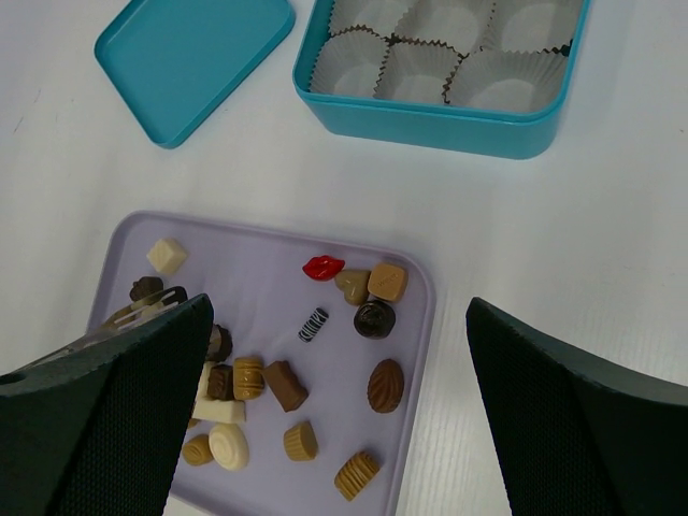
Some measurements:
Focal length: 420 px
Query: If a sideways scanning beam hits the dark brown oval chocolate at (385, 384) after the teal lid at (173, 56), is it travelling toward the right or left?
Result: right
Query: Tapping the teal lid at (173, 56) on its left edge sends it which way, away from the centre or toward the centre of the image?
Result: toward the centre
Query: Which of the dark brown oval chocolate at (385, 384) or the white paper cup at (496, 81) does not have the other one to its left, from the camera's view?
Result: the dark brown oval chocolate
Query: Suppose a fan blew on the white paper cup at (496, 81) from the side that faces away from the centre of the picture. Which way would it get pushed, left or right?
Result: left
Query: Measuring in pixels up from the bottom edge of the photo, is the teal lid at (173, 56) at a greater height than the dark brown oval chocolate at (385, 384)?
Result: yes
